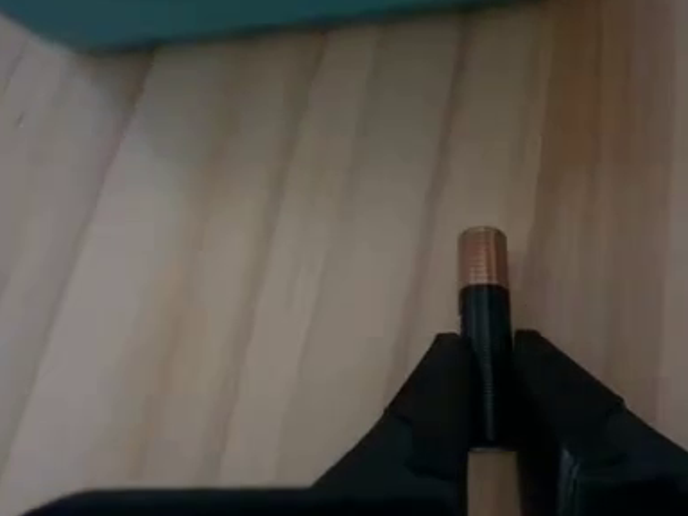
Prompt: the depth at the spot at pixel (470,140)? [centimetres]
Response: 13.3

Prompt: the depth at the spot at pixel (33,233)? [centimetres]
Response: 17.2

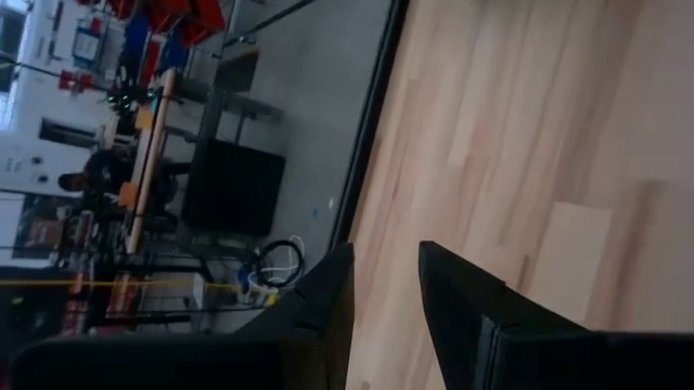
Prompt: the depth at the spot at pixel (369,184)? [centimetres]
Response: 47.9

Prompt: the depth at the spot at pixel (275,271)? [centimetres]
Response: 230.2

